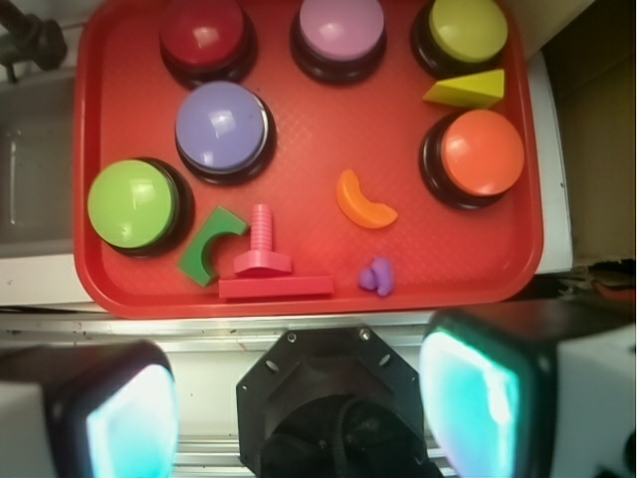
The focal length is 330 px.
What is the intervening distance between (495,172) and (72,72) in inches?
15.50

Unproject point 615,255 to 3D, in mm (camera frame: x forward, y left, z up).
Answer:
(266, -279, -10)

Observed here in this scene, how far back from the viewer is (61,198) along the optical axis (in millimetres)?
288

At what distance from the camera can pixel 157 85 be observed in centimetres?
29.0

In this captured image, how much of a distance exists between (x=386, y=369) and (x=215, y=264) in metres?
0.169

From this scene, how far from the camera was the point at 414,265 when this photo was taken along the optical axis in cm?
28.9

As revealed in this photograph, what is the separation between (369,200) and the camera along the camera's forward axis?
290 millimetres

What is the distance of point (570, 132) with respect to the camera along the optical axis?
0.293m

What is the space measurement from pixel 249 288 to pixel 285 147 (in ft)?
0.414

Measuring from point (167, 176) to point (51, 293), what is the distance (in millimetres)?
155

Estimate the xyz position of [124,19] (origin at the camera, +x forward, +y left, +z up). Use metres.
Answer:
(0.292, 0.169, 0.214)

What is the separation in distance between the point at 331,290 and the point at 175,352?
14.6cm

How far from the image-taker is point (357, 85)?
294 millimetres

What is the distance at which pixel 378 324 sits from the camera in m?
0.281

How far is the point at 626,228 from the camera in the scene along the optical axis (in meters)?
0.255

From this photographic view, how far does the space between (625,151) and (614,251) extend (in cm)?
8.7

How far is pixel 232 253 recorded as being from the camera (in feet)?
0.933

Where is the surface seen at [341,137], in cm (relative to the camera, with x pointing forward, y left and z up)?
(29.1, -3.5, 9.4)
